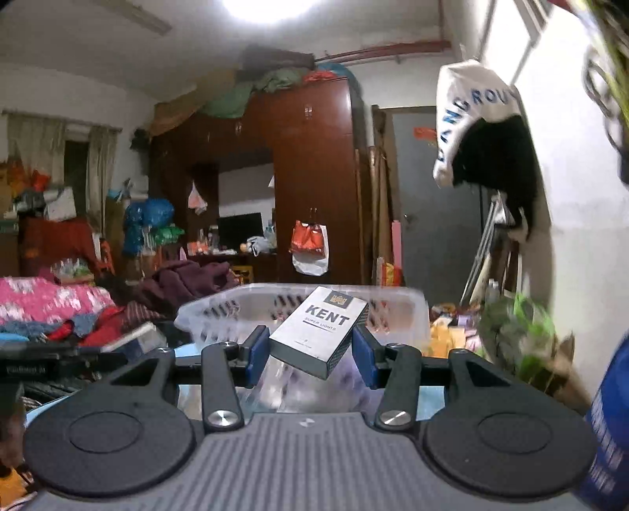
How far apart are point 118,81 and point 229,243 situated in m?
3.00

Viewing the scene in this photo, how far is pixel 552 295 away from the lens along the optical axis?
2.788 feet

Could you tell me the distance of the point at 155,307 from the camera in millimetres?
1056

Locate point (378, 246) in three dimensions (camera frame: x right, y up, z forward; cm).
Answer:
(63.2, 14.1, 271.1)

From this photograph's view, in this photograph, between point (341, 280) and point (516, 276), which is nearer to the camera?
point (516, 276)

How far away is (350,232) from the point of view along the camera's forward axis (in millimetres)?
2497

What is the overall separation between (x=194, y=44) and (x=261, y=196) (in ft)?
7.03

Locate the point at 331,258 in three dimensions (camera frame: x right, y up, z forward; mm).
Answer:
(176, 25, 2582)

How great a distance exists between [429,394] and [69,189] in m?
3.66

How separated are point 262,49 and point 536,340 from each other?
3.45 meters

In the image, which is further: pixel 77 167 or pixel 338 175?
pixel 77 167

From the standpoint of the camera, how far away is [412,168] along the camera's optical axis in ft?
8.30

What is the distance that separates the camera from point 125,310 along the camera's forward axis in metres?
1.08

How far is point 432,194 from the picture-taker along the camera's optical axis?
2500 millimetres

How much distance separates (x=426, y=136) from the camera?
2434 mm

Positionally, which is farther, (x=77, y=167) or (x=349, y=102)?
(x=77, y=167)

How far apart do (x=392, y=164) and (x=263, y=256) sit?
1569 mm

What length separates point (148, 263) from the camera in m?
2.91

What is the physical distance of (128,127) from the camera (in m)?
3.34

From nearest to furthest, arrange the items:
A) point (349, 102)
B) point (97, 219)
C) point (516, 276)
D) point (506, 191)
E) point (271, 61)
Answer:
1. point (506, 191)
2. point (516, 276)
3. point (349, 102)
4. point (271, 61)
5. point (97, 219)

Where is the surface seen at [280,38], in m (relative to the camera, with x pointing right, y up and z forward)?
(-0.355, 2.586, 2.656)

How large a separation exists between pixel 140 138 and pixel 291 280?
307.5 centimetres

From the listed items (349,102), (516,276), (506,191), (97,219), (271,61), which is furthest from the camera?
(97,219)
